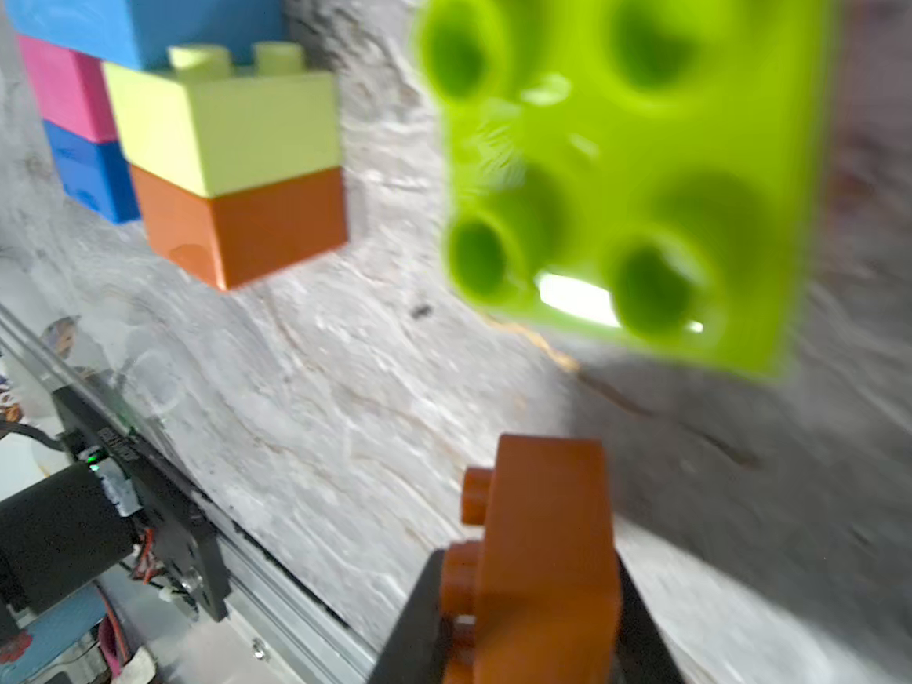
Input: What's the real length of the lime green brick near [225, 128], longest dimension?
Output: 45 millimeters
Input: Say the depth of the small orange lego brick near [533, 582].
Output: 67 millimeters
